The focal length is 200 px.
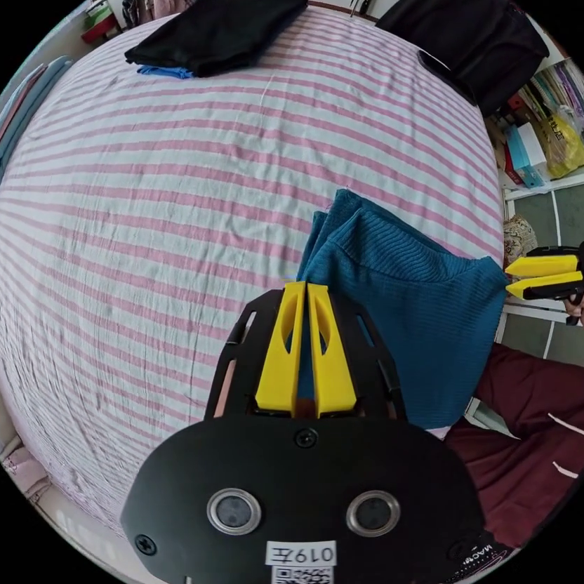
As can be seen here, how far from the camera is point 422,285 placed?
17.4cm

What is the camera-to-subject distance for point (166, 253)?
17.6cm

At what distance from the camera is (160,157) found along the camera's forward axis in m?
0.162

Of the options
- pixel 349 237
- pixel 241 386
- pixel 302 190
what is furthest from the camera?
pixel 302 190

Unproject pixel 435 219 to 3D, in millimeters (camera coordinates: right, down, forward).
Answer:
(176, -88, 194)

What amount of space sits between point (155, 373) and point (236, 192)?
21.7 centimetres

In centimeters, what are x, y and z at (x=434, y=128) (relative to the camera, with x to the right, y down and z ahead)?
(20.3, -23.3, 17.5)

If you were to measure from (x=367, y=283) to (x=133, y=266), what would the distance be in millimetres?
242

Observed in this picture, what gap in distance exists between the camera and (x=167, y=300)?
0.180 meters

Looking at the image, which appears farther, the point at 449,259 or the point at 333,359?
the point at 449,259

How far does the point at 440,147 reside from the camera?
18.0cm

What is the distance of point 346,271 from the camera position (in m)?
0.166

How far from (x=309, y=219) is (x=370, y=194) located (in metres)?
0.075

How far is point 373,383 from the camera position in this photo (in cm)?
6.6

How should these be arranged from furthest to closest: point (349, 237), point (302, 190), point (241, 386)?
point (302, 190) > point (349, 237) > point (241, 386)

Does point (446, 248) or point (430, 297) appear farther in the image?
point (446, 248)

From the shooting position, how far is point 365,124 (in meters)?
0.172

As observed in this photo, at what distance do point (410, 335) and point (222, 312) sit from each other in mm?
192

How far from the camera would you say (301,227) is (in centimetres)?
18.4

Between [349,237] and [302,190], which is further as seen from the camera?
[302,190]

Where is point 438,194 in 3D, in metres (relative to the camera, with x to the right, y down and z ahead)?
(0.185, -0.122, 0.190)

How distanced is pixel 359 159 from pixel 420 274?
140 millimetres

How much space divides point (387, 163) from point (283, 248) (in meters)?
0.158
